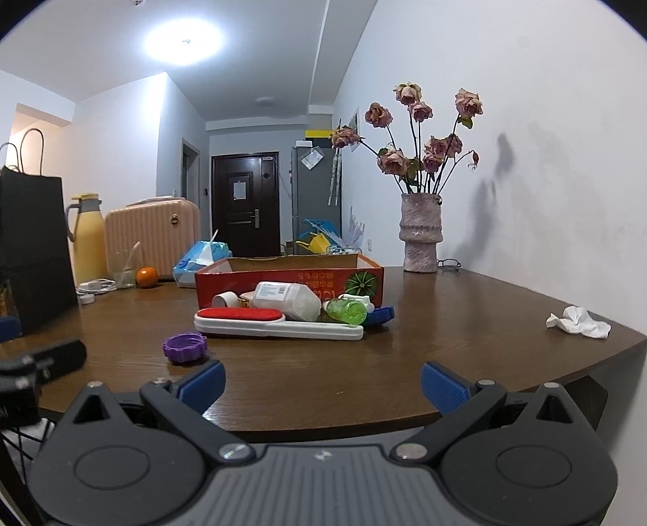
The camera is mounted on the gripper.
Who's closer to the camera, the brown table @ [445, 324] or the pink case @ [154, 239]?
the brown table

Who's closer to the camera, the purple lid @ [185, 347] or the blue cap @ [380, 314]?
the purple lid

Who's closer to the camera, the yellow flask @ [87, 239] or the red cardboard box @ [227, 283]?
the red cardboard box

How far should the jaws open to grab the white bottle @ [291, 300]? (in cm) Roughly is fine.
4 cm

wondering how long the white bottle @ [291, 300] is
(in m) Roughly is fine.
0.10 m

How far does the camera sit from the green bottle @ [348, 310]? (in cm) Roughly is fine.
40 cm

